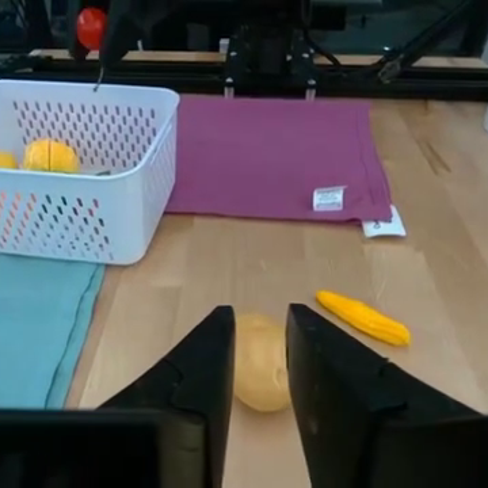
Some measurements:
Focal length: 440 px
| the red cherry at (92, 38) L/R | Left. |
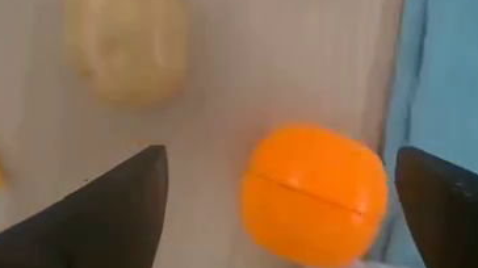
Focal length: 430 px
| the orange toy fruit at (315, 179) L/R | Right. |
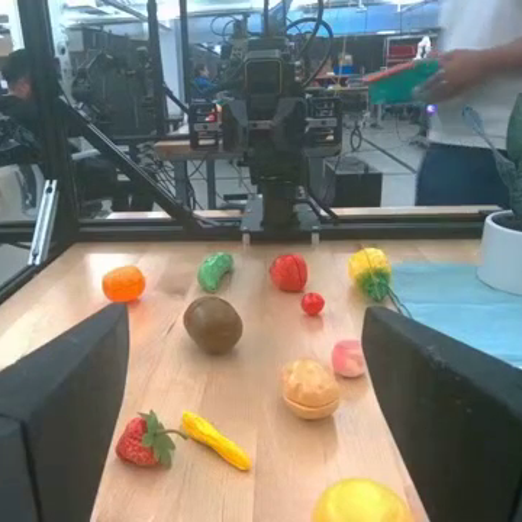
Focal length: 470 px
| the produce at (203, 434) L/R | Left. |
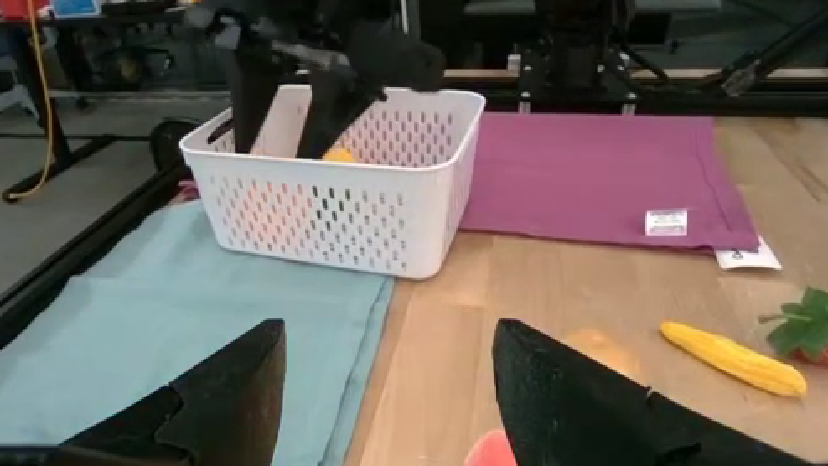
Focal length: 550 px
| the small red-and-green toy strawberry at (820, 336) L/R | Right. |
